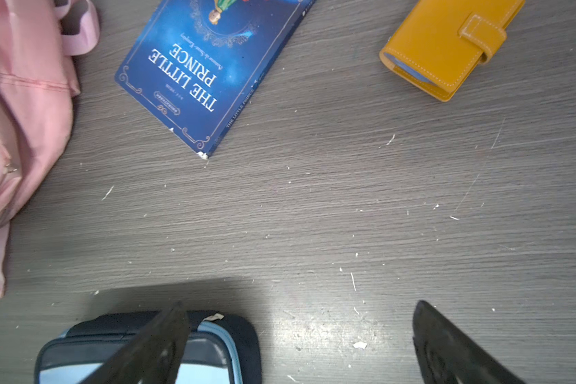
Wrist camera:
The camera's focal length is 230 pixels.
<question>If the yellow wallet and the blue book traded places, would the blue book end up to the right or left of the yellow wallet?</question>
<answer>right</answer>
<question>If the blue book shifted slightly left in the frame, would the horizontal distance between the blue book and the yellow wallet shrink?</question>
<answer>no</answer>
